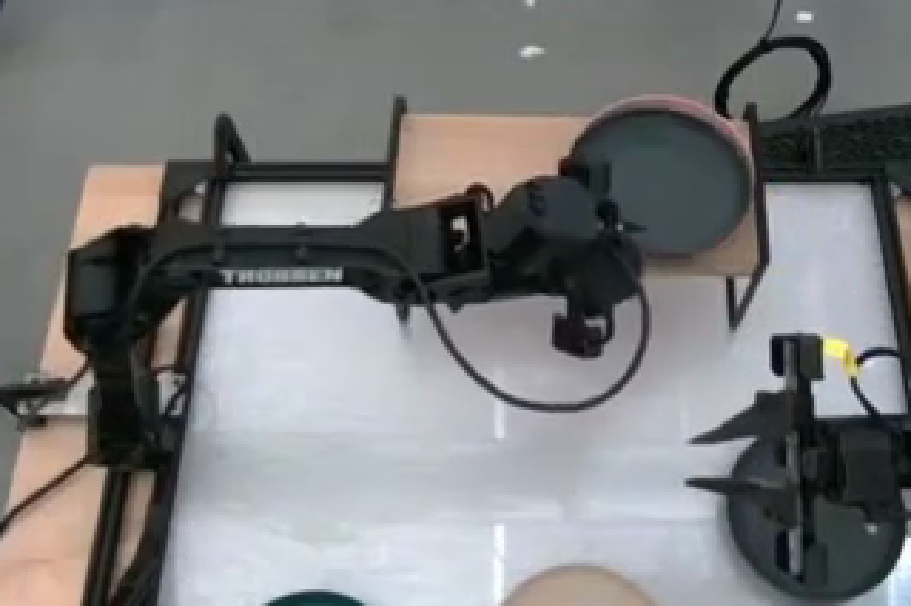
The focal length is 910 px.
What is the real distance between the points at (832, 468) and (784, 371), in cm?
8.5
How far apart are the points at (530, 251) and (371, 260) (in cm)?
12.2
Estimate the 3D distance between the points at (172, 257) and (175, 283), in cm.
1.9
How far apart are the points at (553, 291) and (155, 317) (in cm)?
32.0
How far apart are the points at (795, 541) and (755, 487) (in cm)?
5.6
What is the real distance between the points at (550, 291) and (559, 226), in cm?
10.6
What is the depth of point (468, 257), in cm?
71.4
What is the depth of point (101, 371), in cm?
79.7
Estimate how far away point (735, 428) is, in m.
0.643
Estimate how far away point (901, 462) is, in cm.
64.3
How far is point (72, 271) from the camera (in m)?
0.697
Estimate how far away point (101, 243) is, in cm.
71.3
